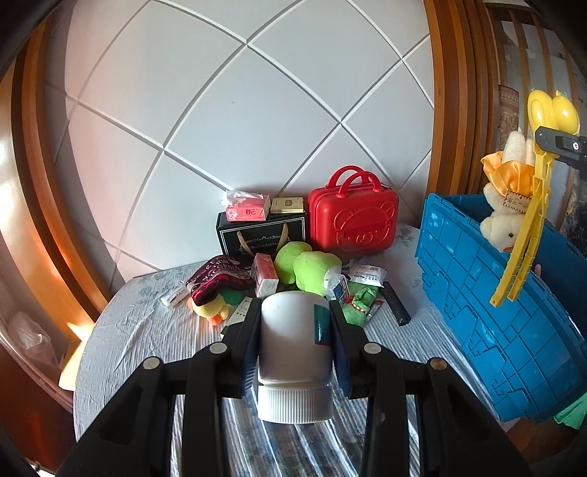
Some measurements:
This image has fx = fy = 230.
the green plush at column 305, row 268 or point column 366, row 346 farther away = the green plush at column 305, row 268
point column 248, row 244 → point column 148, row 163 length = 44.0 cm
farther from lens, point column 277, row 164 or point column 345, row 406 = point column 277, row 164
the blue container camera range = 33.4 cm
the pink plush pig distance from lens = not in this picture
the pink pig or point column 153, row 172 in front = pink pig not found
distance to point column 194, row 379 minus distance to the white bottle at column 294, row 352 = -2.4 cm
